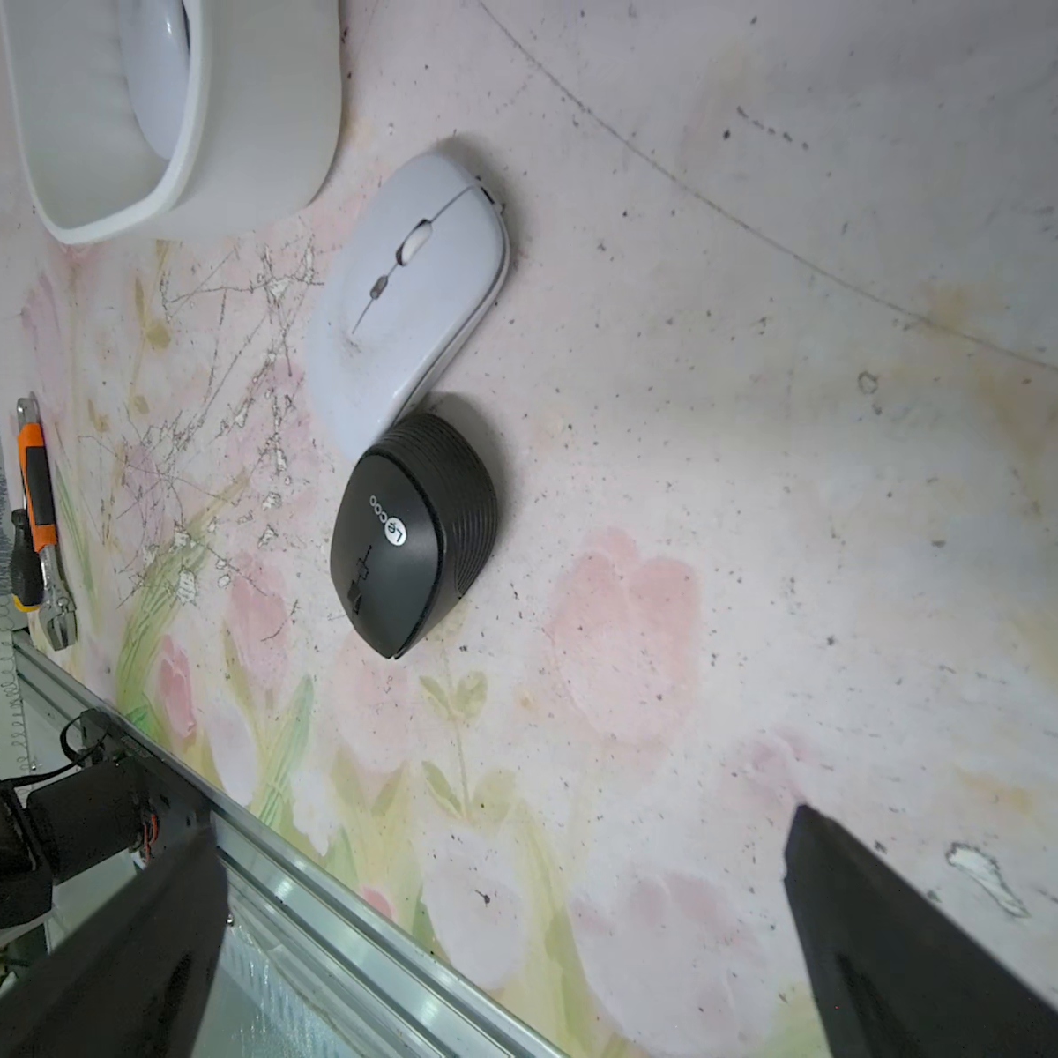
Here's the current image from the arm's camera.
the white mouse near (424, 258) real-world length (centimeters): 10.1
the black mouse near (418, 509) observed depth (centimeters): 19.9
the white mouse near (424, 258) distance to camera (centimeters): 19.0
